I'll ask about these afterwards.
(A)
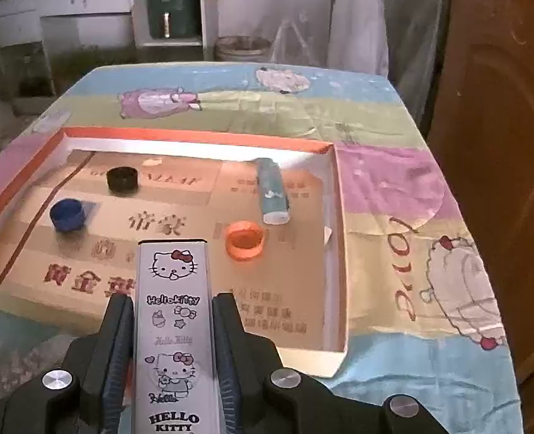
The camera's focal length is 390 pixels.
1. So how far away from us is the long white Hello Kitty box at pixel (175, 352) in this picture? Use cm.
about 10 cm
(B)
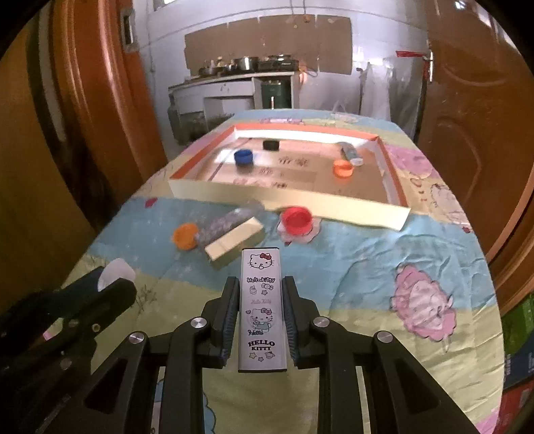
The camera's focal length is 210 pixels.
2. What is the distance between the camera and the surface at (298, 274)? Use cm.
about 17 cm
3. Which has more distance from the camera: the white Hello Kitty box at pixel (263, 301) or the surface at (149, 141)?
the surface at (149, 141)
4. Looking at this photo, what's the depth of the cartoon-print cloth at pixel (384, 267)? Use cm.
about 17 cm
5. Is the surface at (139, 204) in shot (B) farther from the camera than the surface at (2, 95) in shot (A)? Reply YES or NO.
NO
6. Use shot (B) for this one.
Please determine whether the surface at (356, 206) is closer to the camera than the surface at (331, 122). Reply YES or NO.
YES
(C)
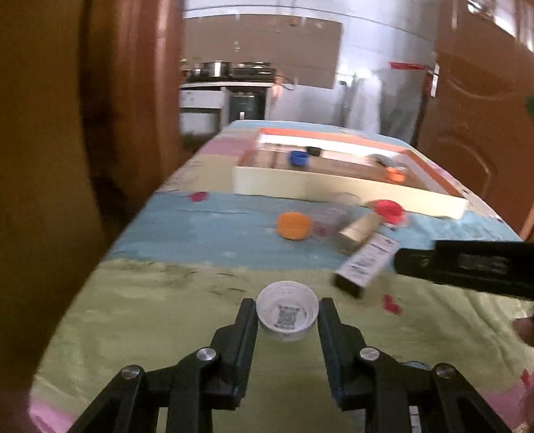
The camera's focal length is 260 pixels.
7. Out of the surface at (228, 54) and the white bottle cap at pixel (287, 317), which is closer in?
the white bottle cap at pixel (287, 317)
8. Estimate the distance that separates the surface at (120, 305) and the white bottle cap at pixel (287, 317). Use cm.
about 11 cm
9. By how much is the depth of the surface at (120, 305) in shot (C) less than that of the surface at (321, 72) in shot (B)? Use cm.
149 cm
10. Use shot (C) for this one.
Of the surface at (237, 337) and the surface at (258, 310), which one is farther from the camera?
the surface at (258, 310)
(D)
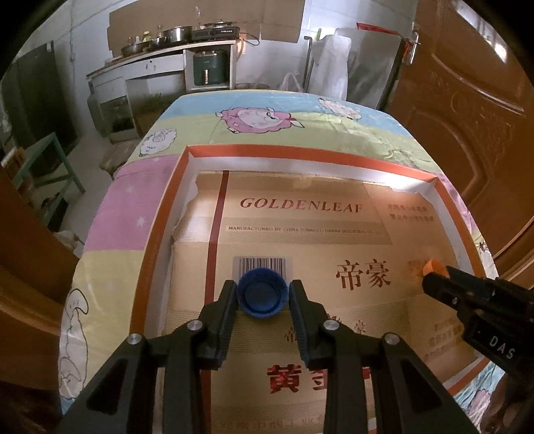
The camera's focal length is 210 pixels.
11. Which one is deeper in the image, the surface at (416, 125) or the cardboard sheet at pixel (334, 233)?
the surface at (416, 125)
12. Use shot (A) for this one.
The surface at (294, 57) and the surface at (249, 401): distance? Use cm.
about 137 cm
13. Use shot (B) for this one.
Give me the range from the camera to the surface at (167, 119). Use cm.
about 234 cm
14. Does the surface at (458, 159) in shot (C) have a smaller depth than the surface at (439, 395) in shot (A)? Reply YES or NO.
NO
